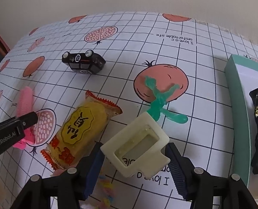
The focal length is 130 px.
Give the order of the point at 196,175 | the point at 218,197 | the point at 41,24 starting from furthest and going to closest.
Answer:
the point at 41,24 > the point at 218,197 > the point at 196,175

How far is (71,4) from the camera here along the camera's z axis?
0.319 metres

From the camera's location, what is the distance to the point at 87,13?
1.070 feet

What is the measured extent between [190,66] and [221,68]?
52 millimetres

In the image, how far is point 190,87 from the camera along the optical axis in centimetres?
15.2

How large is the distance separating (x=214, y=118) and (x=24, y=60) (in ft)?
1.507

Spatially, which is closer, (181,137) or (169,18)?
(181,137)

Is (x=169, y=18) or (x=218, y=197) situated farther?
(x=169, y=18)

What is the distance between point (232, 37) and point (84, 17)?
0.394m

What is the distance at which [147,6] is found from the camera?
0.865 ft

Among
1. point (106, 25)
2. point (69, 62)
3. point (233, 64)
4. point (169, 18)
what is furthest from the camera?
point (106, 25)

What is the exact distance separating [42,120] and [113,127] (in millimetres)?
112

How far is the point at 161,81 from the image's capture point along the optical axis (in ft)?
0.535

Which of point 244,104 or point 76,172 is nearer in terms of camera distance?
point 76,172

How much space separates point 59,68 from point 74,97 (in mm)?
87

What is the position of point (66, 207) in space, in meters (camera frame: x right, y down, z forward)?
(-0.031, 0.049, 0.044)

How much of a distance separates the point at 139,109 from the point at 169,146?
0.060 meters

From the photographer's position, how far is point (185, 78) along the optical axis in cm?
16.0

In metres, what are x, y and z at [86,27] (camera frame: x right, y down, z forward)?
(-0.108, -0.198, 0.284)

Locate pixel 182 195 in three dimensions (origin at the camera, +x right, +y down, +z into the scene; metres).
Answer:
(0.033, 0.056, 0.064)

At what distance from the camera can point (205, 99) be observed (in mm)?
141

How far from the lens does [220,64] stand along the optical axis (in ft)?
0.538

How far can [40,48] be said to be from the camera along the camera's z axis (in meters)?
0.287
